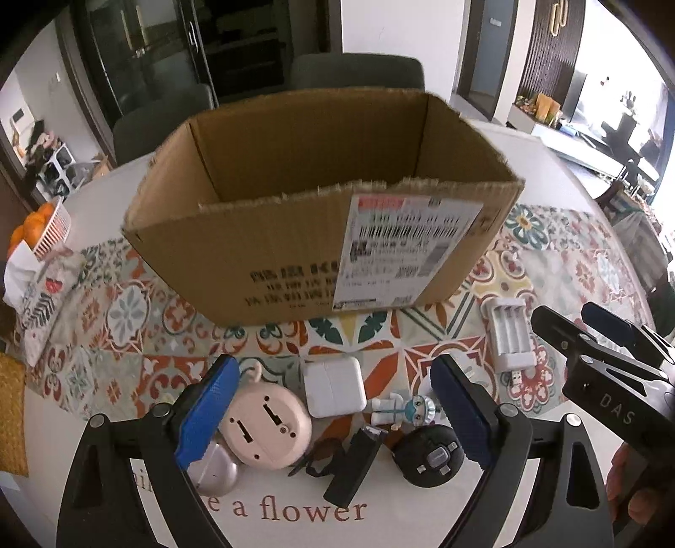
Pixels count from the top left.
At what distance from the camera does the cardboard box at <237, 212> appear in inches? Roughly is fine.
I'd estimate 4 inches.
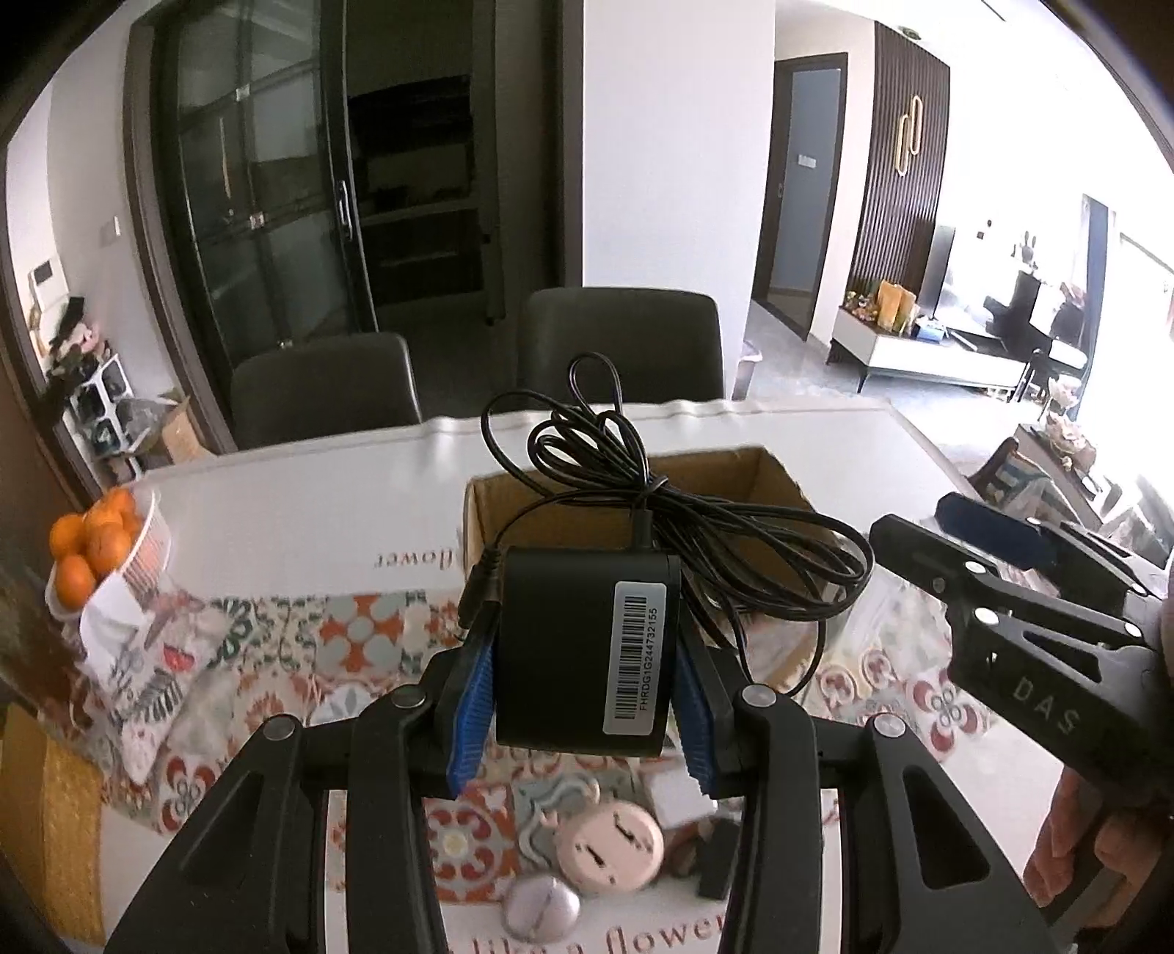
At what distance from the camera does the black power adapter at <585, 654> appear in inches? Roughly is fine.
I'd estimate 4 inches.
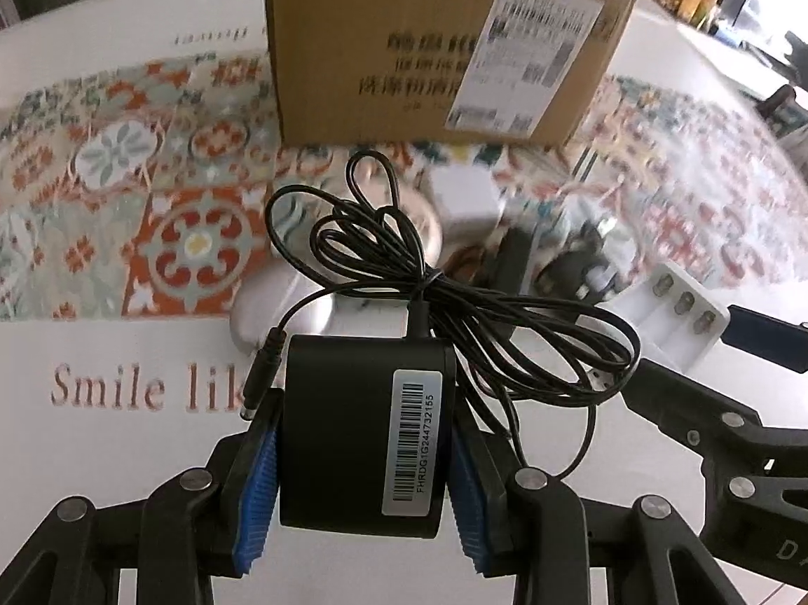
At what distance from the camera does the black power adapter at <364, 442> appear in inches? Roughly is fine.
I'd estimate 4 inches.
